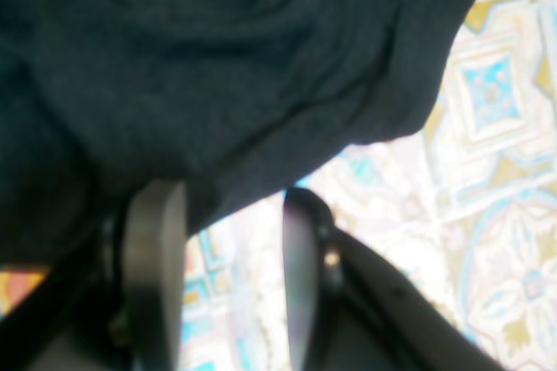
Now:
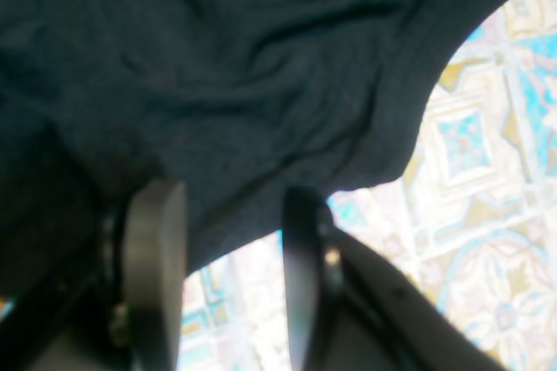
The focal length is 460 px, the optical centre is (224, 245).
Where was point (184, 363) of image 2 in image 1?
[183, 338]
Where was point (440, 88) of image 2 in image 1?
[465, 29]
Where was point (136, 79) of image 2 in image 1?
[121, 13]
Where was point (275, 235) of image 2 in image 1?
[281, 196]
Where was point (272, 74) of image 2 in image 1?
[278, 9]
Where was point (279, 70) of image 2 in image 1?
[286, 6]
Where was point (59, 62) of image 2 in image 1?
out of view
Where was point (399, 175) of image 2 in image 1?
[420, 128]
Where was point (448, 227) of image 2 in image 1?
[473, 186]
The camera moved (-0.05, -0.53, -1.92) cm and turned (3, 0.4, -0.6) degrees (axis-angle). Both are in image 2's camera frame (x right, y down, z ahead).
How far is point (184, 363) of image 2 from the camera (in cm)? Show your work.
Same point in image 1: (183, 338)
Lens distortion: small
Without the rotation = (183, 338) rotated by (-3, -0.4, 0.6) degrees = (178, 363)
Parallax in x = 178 − 184 = -6 px, too small to triangulate
Estimated depth ≈ 16.9 cm
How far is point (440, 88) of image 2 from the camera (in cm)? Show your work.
Same point in image 1: (465, 29)
Lens distortion: small
Without the rotation = (465, 29) rotated by (-3, -0.4, 0.6) degrees = (458, 61)
Parallax in y = 61 − 88 = -27 px
Pixels from centre = 61 − 245 = -184 px
Depth = (focal length × move down − pixels from centre × move ahead) / parallax = (460 × (-0.53) − (-184) × (-1.92)) / (-27) = (-243.8 − 353.28) / (-27) = -597.08 / (-27) = 22.1 cm
